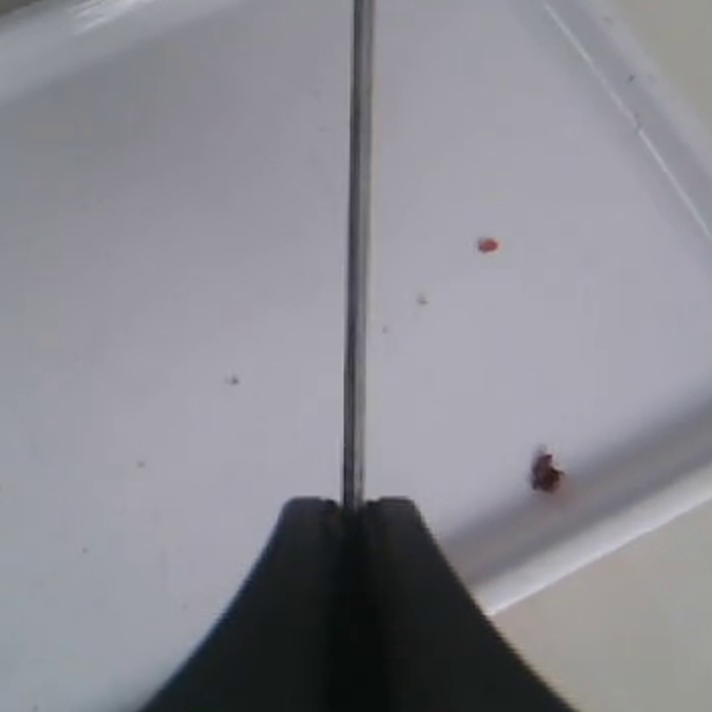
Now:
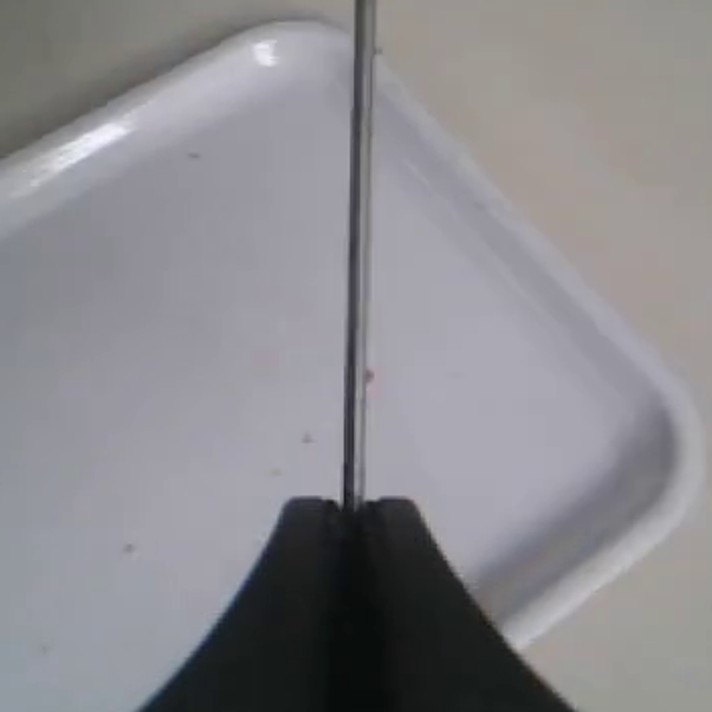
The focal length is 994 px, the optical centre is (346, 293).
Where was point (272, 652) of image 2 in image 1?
on the gripper
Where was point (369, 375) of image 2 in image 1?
[489, 245]
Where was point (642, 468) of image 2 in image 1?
out of view
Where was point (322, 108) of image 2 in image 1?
out of view
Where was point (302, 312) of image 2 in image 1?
[422, 171]
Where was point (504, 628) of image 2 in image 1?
[609, 523]
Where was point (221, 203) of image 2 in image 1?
[346, 44]
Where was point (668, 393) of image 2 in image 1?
out of view
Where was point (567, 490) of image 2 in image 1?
[690, 392]
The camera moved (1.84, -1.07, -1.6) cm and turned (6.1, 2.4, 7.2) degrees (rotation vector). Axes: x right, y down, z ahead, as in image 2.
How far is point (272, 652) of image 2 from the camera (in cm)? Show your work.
Same point in image 1: it moves with the camera, so can't triangulate
Estimated depth ≈ 8.2 cm
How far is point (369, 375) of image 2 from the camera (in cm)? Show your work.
Same point in image 1: (489, 245)
Lens distortion: small
Corrected for the turn = (489, 245) rotated by (-6.1, -2.4, -7.2) degrees = (446, 336)
Disparity in x = 446 − 369 = 77 px
Pixels from centre = 446 − 346 = 100 px
Depth = (focal length × move right − pixels from centre × move ahead) / disparity = (994 × 1.84 − 100 × (-1.6)) / 77 = (1828.96 − (-160)) / 77 = 1988.96 / 77 = 25.8 cm
